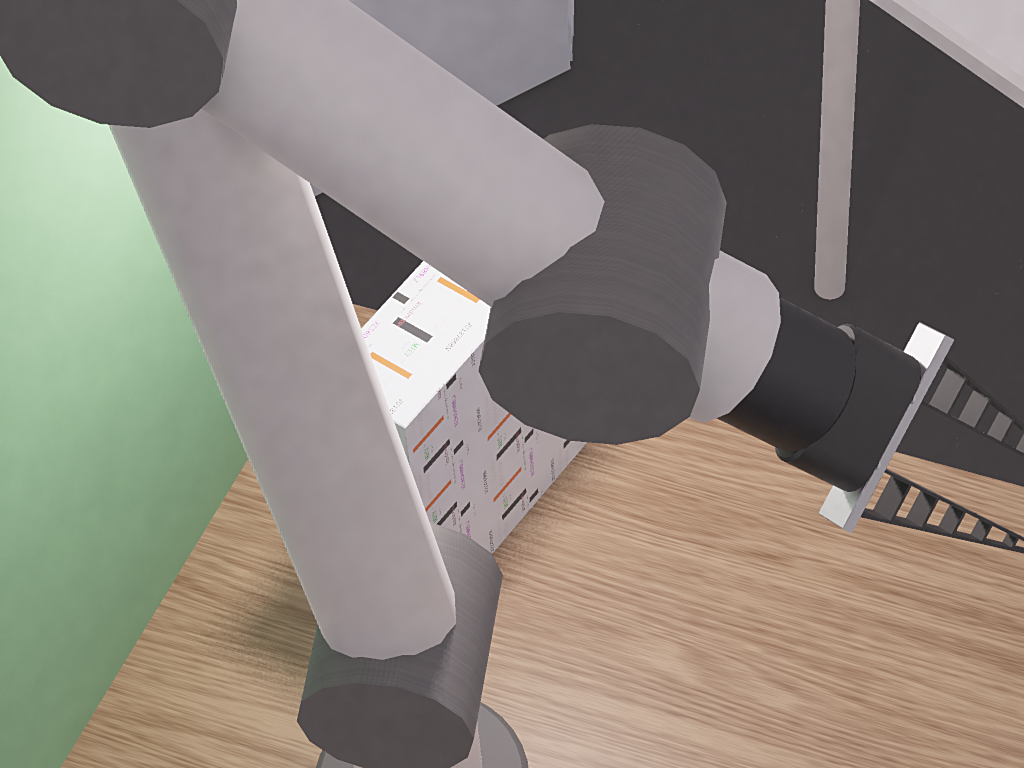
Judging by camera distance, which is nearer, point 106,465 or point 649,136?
point 649,136

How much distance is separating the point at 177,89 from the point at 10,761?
25.45 inches

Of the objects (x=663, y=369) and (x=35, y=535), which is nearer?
(x=663, y=369)

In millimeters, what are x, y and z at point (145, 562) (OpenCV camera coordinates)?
(-218, 106, 1937)

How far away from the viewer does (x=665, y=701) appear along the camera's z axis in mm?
1922

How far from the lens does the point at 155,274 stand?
1.815m

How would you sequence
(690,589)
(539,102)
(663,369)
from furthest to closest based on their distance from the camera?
(539,102)
(690,589)
(663,369)

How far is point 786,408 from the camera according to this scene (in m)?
1.435

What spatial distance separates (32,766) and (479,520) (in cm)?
30.0

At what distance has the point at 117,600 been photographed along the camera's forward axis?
191.6cm

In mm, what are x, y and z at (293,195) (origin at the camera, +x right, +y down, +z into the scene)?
(-96, -83, 1427)

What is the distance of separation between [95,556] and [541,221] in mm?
586

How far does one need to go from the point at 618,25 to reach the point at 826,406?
5.853 ft

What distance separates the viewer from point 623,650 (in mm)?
1944

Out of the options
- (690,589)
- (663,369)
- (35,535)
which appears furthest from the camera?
(690,589)

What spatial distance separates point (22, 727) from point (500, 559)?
31.8 cm

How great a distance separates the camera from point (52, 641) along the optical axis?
184.6cm

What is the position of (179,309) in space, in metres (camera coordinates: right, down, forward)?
(-0.190, -0.043, 1.862)

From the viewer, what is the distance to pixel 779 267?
300.2 centimetres

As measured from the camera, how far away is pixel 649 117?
3.117 metres

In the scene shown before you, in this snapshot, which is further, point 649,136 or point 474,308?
point 474,308

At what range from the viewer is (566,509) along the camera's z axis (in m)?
2.006

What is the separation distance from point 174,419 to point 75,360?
163 mm
